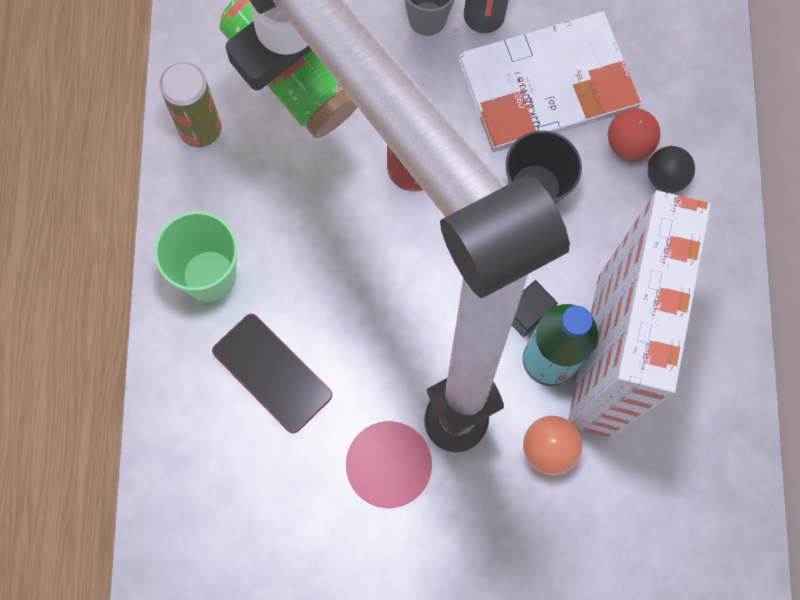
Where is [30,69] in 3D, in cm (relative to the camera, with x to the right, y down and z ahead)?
(-74.7, -46.6, 232.4)

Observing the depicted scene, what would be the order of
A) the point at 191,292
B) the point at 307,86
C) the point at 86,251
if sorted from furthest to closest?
the point at 86,251 → the point at 191,292 → the point at 307,86

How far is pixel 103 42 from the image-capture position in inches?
92.20

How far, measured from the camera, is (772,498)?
52.05 inches

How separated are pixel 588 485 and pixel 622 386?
0.28 meters

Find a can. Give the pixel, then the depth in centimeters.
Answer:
[190,104], 129.4 centimeters

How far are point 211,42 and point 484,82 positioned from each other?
1.144 feet

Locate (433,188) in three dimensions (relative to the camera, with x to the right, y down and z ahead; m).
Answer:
(0.021, -0.071, 0.737)

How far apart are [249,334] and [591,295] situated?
1.346 feet

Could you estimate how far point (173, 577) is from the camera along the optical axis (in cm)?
129.0

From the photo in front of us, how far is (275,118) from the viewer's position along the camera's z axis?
143.0 cm

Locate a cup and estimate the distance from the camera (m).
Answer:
(545, 162), 1.405 m

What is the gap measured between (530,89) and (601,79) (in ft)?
0.29

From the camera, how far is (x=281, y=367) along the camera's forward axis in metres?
1.34

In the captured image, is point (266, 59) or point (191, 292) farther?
point (191, 292)

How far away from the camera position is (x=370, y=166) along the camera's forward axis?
4.646ft

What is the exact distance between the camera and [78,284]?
2.21 m

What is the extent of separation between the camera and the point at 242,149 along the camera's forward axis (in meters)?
1.42

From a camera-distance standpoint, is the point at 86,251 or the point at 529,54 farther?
the point at 86,251
